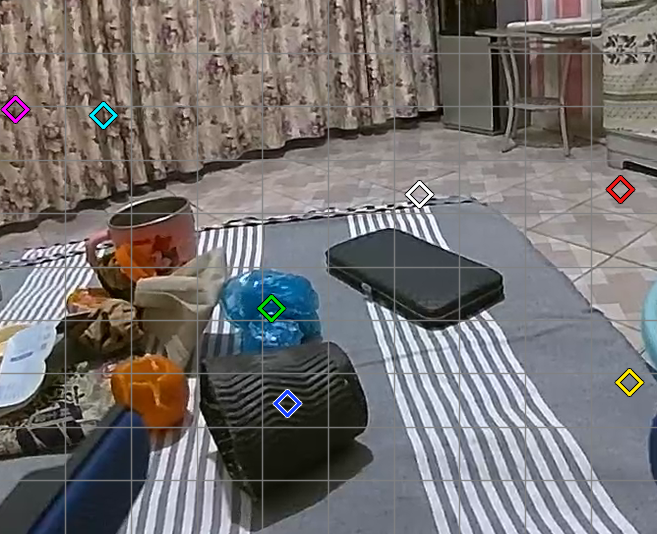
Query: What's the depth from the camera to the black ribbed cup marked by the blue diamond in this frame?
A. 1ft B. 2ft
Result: A. 1ft
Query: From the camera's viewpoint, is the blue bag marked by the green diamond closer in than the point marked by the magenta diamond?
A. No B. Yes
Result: B. Yes
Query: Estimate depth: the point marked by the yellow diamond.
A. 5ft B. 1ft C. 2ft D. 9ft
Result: B. 1ft
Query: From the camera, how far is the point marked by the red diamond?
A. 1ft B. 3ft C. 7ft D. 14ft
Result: C. 7ft
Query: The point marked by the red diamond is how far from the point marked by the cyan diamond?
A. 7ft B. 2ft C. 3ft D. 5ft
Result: A. 7ft
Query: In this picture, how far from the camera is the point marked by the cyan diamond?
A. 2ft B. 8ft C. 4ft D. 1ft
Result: B. 8ft
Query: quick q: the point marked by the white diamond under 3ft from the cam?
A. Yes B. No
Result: B. No
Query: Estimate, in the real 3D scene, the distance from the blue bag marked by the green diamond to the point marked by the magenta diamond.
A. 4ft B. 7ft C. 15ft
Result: B. 7ft
